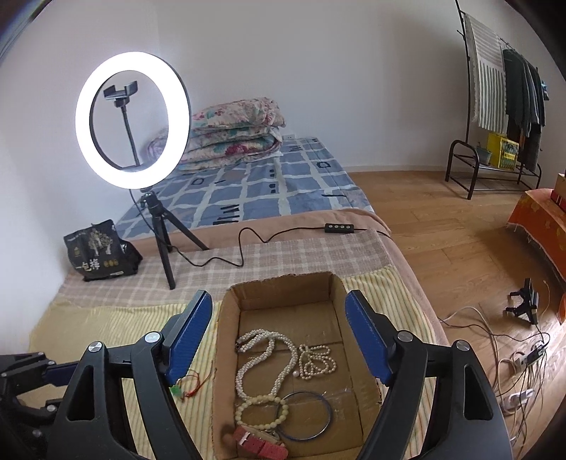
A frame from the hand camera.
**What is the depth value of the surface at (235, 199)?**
The camera is 73.4 cm from the surface at (235, 199).

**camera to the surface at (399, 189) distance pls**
128.4 cm from the camera.

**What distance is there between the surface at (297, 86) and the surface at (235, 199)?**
Approximately 102.5 cm.

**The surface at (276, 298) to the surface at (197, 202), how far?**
Estimated: 54.7 cm.

